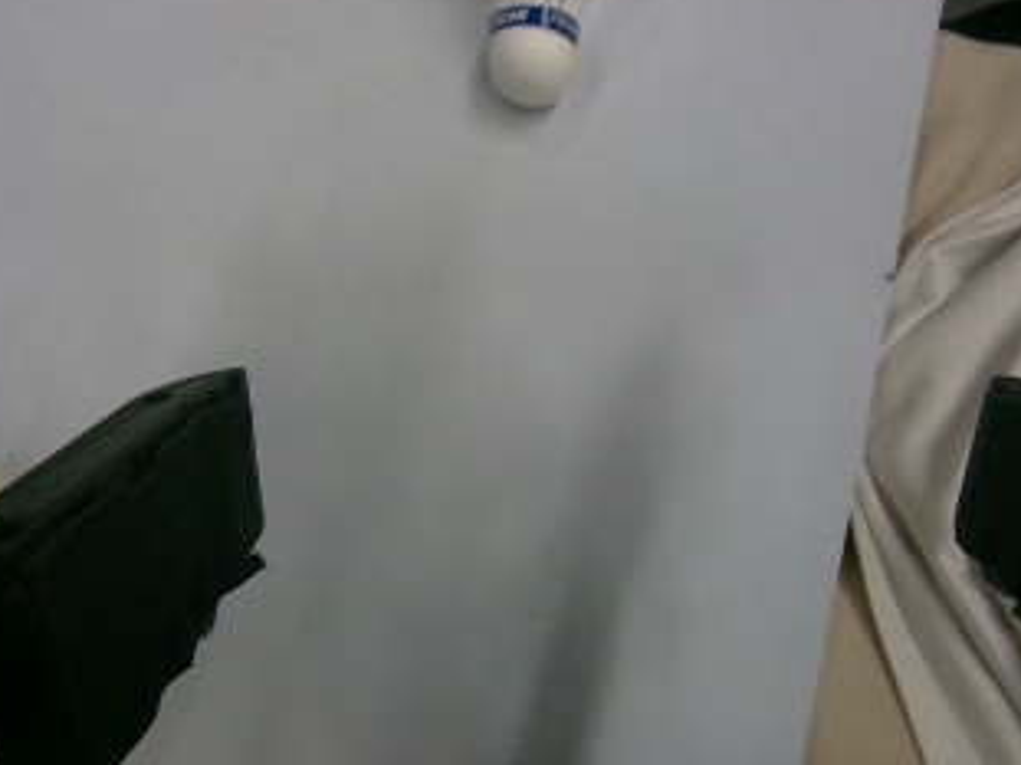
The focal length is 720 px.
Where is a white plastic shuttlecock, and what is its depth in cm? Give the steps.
Pixel: (533, 37)
Endpoints: (490, 42), (576, 42)
Size in pixels = 576 − 490 = 86 px
Physical size ≈ 2.4 cm
Depth = focal length × physical size ÷ size in pixels = 720 × 2.4 ÷ 86 = 20.1 cm
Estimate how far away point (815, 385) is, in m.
0.201
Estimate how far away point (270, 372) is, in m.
0.192
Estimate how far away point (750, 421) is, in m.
0.197
